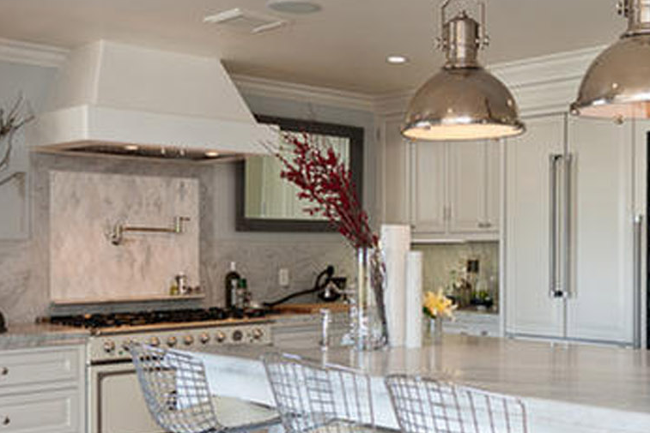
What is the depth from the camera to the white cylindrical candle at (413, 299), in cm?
365.4
